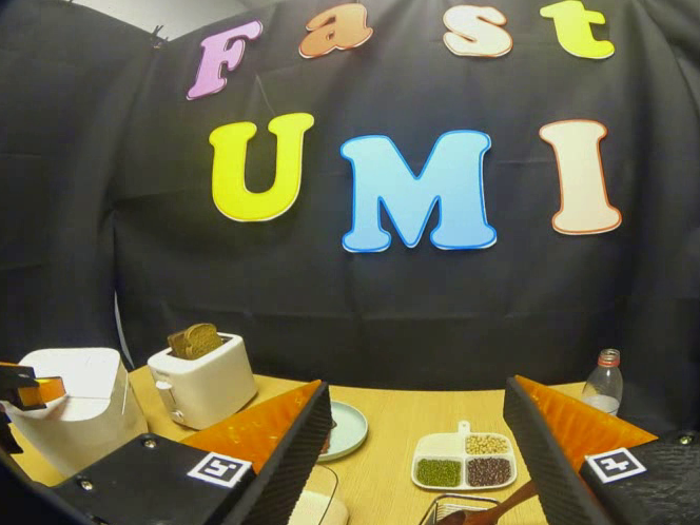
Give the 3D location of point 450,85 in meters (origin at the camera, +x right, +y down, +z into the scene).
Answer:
(0.221, -0.474, 0.672)

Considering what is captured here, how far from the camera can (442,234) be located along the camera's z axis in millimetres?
694

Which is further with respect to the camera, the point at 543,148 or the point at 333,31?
the point at 333,31

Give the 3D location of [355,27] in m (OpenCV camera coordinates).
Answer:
(-0.023, -0.748, 0.745)

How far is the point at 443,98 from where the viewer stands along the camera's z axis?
679 mm

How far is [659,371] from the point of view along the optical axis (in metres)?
0.454

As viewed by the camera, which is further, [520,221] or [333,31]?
[333,31]

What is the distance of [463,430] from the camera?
19.05 inches

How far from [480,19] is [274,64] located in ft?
1.983

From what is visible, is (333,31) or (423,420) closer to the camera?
(423,420)

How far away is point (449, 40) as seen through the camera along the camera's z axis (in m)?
0.666

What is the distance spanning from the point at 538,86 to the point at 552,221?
0.379m

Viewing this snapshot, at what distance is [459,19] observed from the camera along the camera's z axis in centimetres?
65.3

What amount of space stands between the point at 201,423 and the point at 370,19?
46.25 inches

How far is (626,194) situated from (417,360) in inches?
25.36

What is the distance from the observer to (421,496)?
35.0 cm

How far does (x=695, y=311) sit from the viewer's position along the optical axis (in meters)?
0.403
